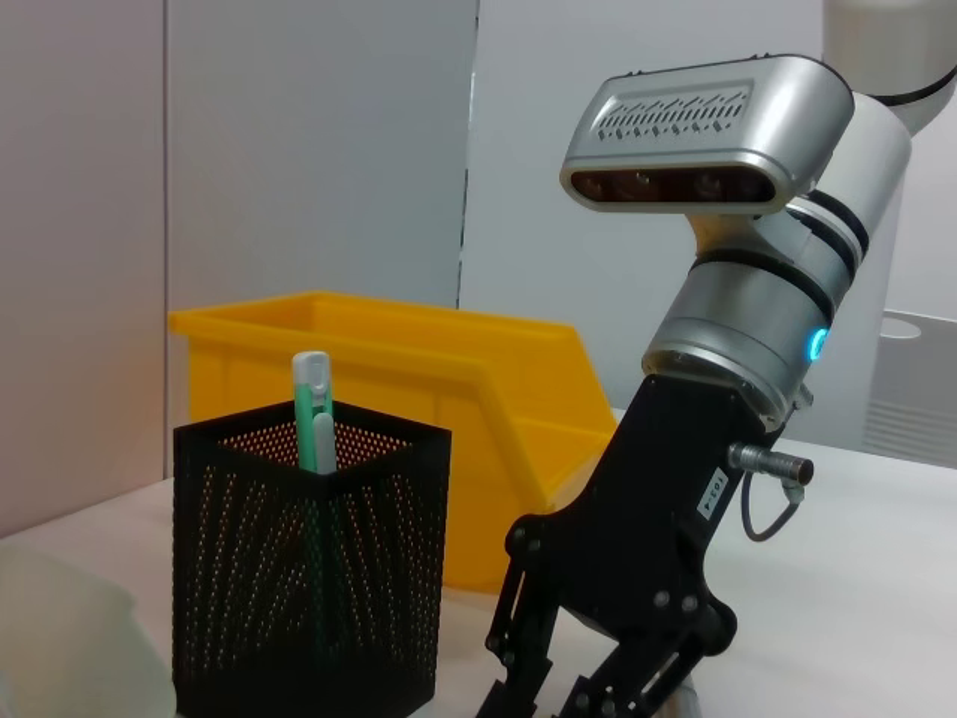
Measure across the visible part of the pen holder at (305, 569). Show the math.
True span ≈ 9.7 cm
Opposite edges: (175, 560), (441, 560)
Apparent span = 441 - 175 = 266 px
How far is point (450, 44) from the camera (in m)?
0.84
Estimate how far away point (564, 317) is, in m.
0.92
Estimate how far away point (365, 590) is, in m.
0.31
